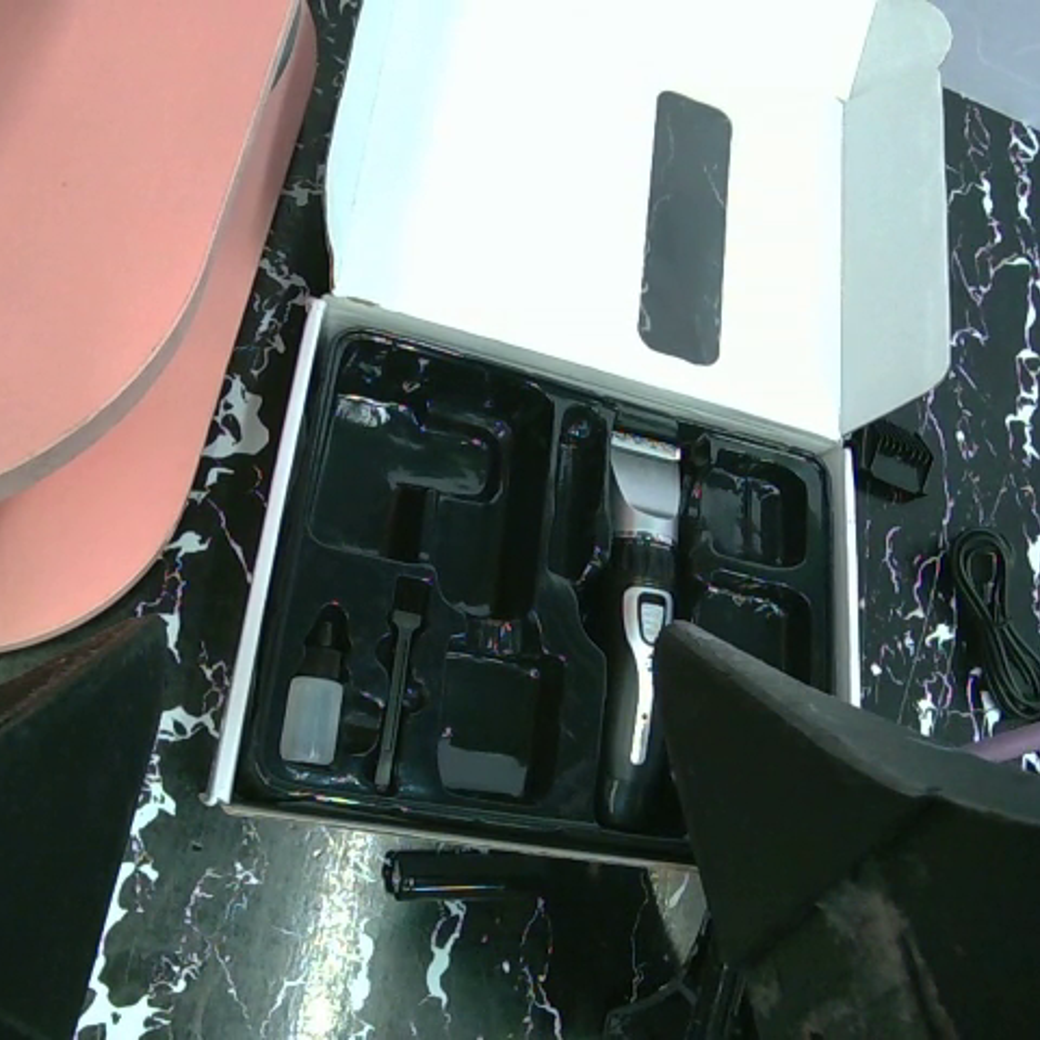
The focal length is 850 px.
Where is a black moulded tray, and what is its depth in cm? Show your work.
Pixel: (451, 471)
Opposite edges: (512, 842), (594, 397)
Apparent span = sqrt((594 - 512)**2 + (842 - 397)**2) = 452 px
Real span ~ 19.7 cm
Depth = focal length * real span / apparent span = 850 * 19.7 / 452 = 37.0 cm
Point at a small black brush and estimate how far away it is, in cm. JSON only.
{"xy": [408, 601], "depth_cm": 33.9}
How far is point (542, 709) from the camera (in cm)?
34.8
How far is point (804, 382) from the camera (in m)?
0.416
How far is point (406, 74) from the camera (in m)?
0.391
